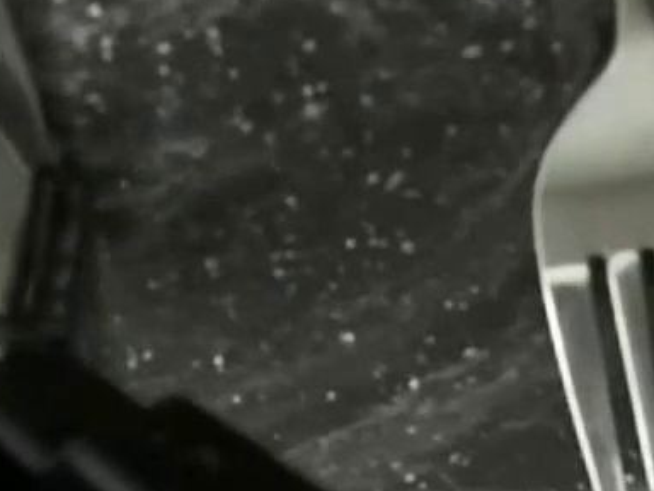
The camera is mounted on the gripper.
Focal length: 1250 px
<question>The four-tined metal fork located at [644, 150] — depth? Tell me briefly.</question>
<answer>It's roughly 15.2 centimeters from the lens.</answer>
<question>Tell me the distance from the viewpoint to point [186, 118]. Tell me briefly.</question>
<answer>The camera is 15.2 centimeters from point [186, 118].</answer>
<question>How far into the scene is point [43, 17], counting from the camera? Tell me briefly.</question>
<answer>Its depth is about 14.3 centimeters.</answer>
